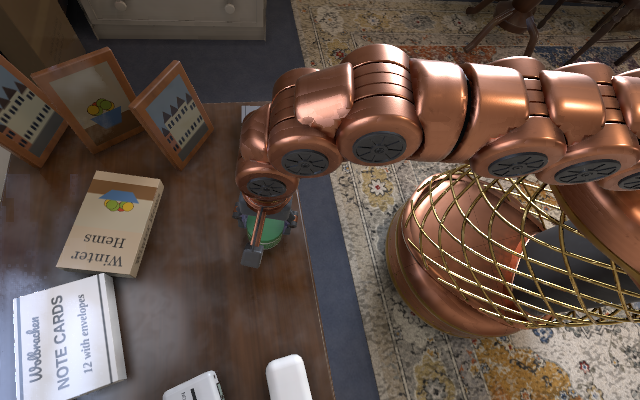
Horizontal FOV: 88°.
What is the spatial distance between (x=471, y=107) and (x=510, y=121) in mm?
33

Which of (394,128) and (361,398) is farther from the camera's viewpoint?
(361,398)

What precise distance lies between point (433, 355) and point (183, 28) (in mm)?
1667

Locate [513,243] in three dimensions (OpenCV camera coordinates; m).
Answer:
(0.654, 0.147, 1.121)

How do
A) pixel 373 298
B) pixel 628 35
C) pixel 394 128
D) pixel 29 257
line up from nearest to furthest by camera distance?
pixel 394 128 → pixel 29 257 → pixel 373 298 → pixel 628 35

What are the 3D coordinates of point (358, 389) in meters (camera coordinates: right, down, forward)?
(0.121, 0.597, 1.044)

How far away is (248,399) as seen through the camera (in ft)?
1.673

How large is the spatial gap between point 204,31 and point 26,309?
139.0cm

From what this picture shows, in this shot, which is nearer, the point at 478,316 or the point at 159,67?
the point at 478,316

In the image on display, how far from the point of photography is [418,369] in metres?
1.092

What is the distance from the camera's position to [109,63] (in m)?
0.555

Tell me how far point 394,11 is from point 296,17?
575 millimetres

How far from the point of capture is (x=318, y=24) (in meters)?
1.715

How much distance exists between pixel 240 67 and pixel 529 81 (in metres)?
1.434

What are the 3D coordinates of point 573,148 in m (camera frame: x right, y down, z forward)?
(0.221, -0.045, 0.289)

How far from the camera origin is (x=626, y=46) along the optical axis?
2.109m

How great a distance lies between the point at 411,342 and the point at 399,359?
0.233ft

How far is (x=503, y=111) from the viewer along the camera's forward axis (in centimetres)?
26.9

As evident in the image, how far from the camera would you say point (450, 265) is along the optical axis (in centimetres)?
104.8

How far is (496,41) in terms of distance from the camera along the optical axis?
190.5cm

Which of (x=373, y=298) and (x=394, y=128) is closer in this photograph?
(x=394, y=128)

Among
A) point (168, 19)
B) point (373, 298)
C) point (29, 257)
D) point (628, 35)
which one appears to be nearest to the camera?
point (29, 257)

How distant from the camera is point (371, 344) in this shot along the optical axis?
3.609 feet
